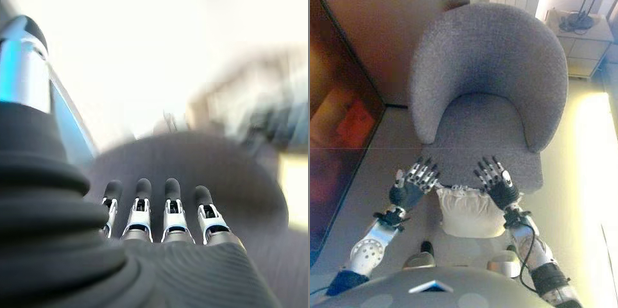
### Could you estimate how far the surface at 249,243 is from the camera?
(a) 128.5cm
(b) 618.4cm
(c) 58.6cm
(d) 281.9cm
(c)

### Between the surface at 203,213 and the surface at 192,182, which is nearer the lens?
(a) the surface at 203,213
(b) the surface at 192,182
(a)

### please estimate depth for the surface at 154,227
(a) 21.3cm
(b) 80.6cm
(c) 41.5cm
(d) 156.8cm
(b)

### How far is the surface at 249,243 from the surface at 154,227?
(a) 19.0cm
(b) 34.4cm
(b)

